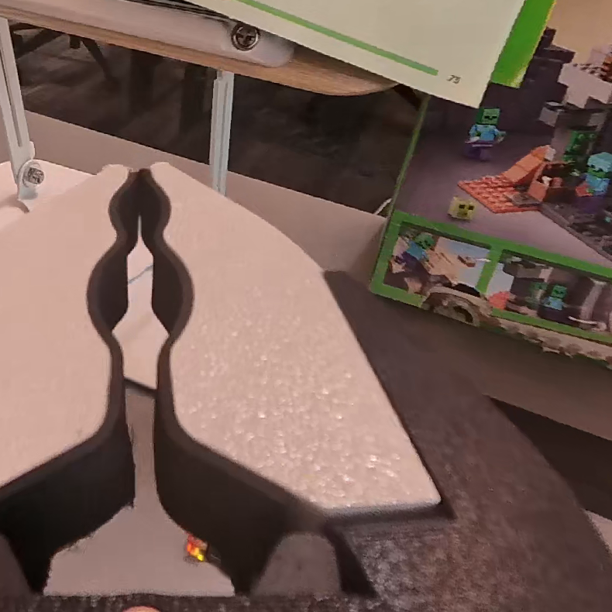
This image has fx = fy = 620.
> Please report the distance between the lens and pixel column 415, row 32.
23 cm
> please estimate depth for pixel column 597, row 515
33 cm
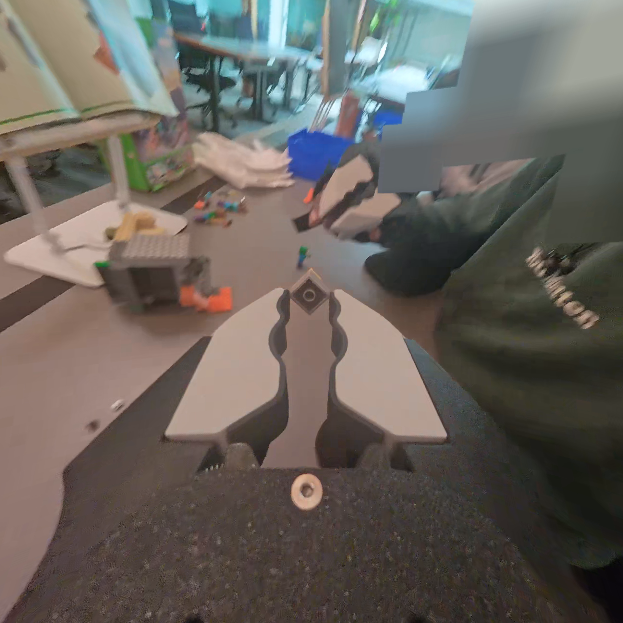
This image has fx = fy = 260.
> Please report the distance between the lens and pixel column 1, row 564.
19 cm
> please estimate depth for pixel column 392, row 54
444 cm
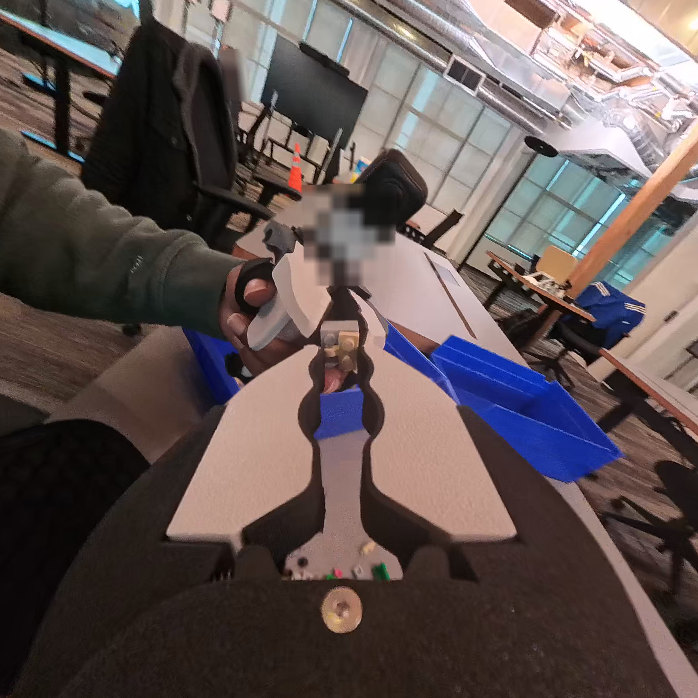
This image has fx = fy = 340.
> Please report the distance between the lens and pixel column 499, row 269.
381 cm
> please estimate depth for pixel column 508, row 425
52 cm
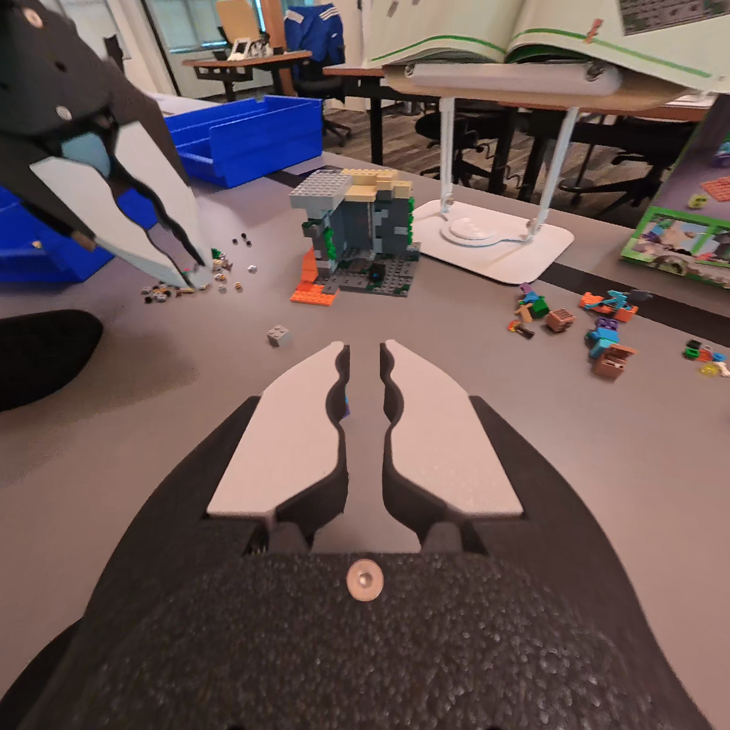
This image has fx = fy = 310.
> Please report the distance between the lens and pixel column 127, row 380.
28 cm
> please estimate depth for pixel column 354, row 19
406 cm
